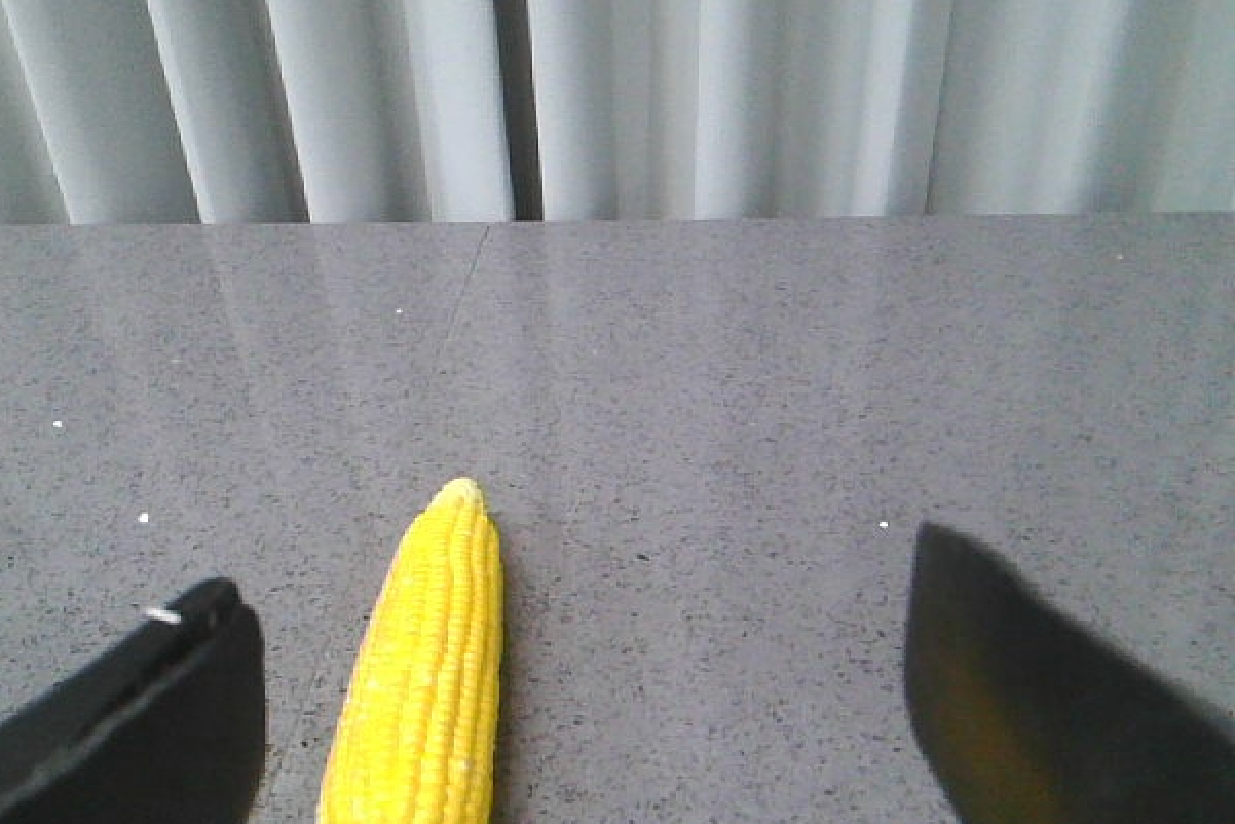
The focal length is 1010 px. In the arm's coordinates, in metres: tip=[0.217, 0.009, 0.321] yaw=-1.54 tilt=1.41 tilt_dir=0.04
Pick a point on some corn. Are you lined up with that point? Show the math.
Corn: at (422, 709)
Spot straight below the gripper: below the image
Gap right in the image ≈ -0.063 m
Gap up in the image ≈ 0.134 m
Image right, in the arm's axes = (cos(yaw), sin(yaw)) = (cos(-1.54), sin(-1.54)) = (0.031, -1.000)
Image up, in the arm's axes = (-sin(yaw), cos(yaw)) = (1.000, 0.031)
Move = gap right · image right + gap up · image up = -0.063 · (0.031, -1.000) + 0.134 · (1.000, 0.031) = (0.132, 0.067) m
Target = tip + move = (0.217, 0.009) + (0.132, 0.067) = (0.349, 0.076) m
Distance to move = √(0.132² + 0.067²) = 0.148 m
Lined up (within 0.02 m)? 0.148 ≥ 0.02, so no
